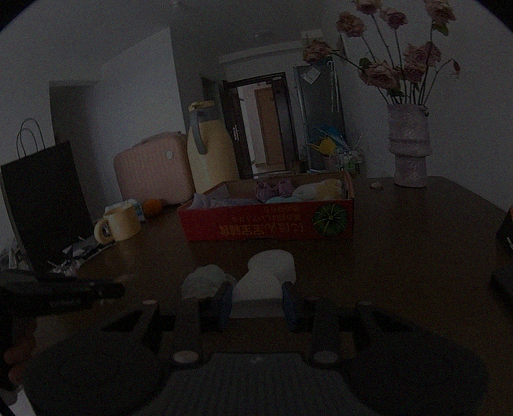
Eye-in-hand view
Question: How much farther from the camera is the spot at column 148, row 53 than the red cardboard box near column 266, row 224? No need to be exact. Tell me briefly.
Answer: Roughly 189 cm farther from the camera.

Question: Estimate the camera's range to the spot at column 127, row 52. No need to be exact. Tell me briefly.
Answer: 231 cm, roughly.

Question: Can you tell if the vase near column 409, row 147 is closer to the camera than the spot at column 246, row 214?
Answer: No.

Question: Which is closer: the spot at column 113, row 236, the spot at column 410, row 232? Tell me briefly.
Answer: The spot at column 410, row 232, it seems.

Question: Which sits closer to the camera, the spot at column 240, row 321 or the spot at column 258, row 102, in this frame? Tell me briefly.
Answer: The spot at column 240, row 321 sits closer.

